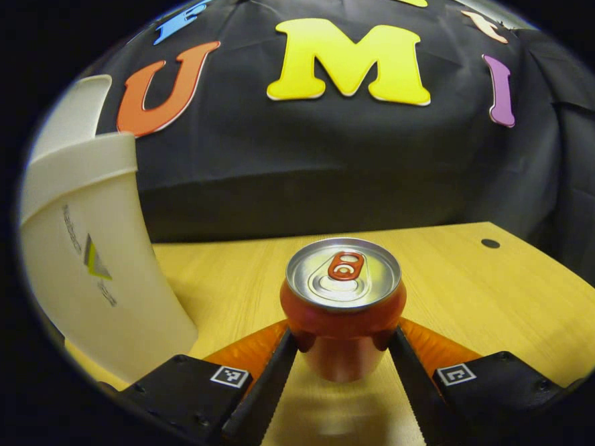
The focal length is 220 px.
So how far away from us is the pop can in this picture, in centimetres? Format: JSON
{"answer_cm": 7.6}
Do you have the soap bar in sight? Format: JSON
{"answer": false}
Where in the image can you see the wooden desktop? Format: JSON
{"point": [522, 301]}
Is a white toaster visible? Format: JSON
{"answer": false}
